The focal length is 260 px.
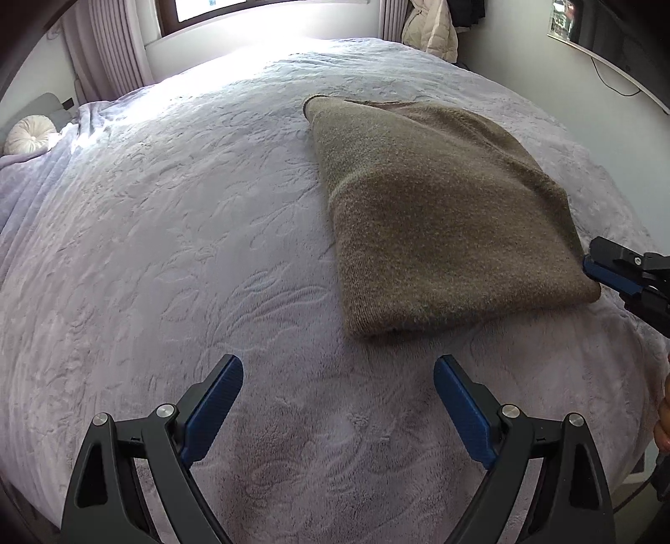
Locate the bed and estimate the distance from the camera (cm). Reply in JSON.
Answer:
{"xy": [167, 234], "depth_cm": 18.9}

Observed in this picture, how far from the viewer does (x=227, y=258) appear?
0.535ft

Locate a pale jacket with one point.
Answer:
[431, 33]

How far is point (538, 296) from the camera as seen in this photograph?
118 mm

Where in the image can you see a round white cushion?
(29, 134)

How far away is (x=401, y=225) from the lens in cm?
12.8

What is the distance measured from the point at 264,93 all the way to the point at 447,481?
524 millimetres

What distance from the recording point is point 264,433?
0.098 m

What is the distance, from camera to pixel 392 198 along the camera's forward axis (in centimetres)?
13.0

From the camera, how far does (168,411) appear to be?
66 mm

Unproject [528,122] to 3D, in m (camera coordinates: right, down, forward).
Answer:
(0.304, -0.259, 0.263)

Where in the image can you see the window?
(202, 8)

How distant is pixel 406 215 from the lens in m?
0.129

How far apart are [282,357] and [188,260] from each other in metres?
0.111

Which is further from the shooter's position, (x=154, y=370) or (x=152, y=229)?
(x=152, y=229)

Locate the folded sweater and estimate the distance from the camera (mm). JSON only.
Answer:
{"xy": [440, 226], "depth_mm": 128}

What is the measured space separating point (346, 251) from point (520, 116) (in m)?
0.419

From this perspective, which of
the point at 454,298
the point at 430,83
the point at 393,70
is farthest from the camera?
the point at 393,70

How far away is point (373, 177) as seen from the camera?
13.5 cm

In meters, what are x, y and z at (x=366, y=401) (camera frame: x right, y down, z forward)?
(0.012, 0.051, 0.103)

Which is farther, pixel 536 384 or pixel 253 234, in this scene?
pixel 253 234

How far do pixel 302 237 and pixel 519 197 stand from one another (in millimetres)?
158
